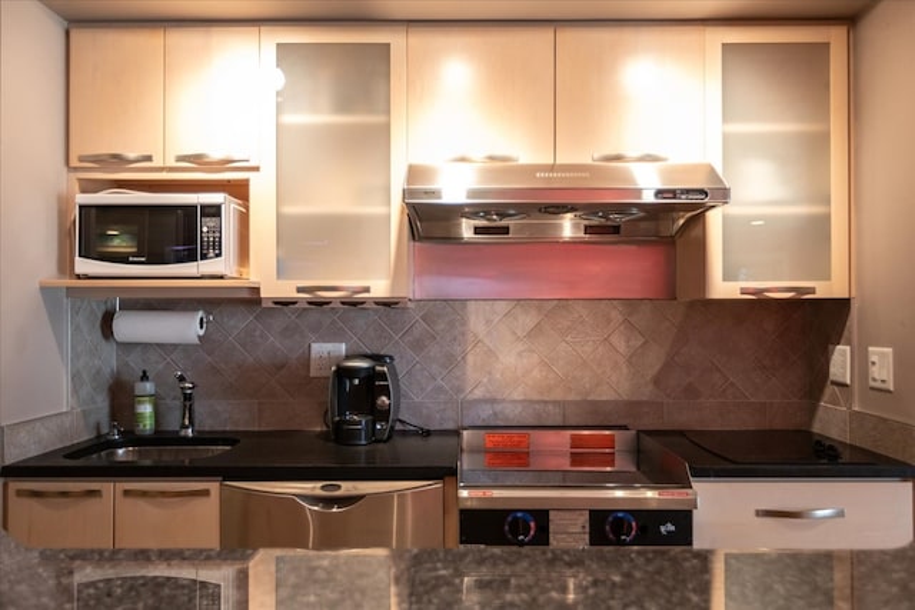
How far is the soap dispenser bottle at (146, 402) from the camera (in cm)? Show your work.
Edge pixels: (144, 369), (144, 434)
Real span ≈ 24.0 cm
Apparent span = 434 - 369 = 65 px
Focal length ≈ 670 px
Depth = focal length · real span / apparent span = 670 · 24.0 / 65 = 247.4 cm
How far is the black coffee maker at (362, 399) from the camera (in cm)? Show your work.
Edge pixels: (362, 354), (362, 445)
Real span ≈ 31.4 cm
Apparent span = 445 - 354 = 91 px
Depth = focal length · real span / apparent span = 670 · 31.4 / 91 = 231.2 cm
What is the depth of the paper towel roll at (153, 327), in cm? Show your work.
Edge pixels: (111, 326), (206, 327)
Real span ≈ 34.8 cm
Apparent span = √((206 - 111)² + (327 - 326)²) = 95 px
Depth = focal length · real span / apparent span = 670 · 34.8 / 95 = 245.4 cm
